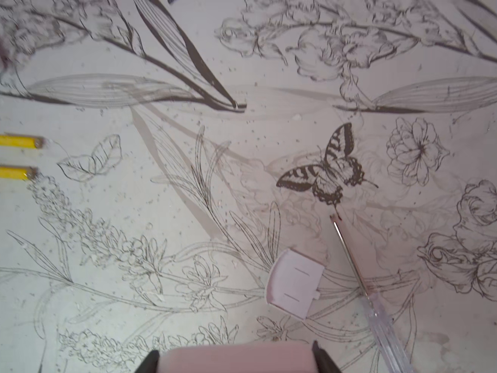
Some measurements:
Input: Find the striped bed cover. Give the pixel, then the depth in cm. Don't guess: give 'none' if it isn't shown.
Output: none
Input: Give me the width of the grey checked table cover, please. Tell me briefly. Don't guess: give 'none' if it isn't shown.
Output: none
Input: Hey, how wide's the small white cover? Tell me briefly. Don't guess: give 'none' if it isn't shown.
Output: 4.6 centimetres or so.
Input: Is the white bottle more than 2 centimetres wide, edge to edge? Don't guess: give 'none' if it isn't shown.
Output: none
